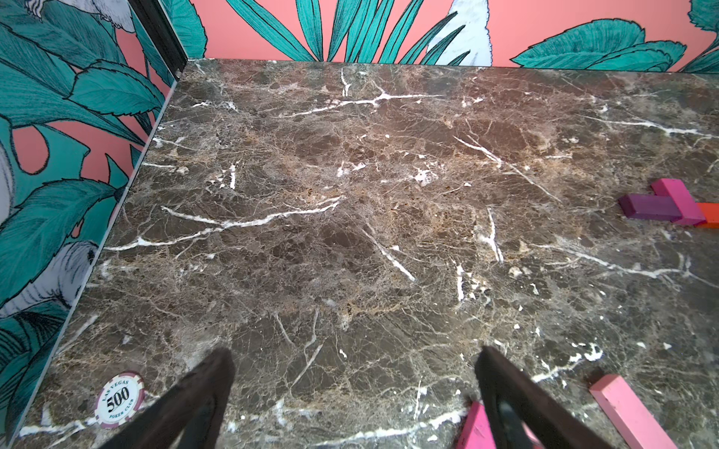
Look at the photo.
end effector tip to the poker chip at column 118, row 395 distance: 27.8 cm.
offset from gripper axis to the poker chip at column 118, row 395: Left by 21.7 cm, then down by 15.5 cm.
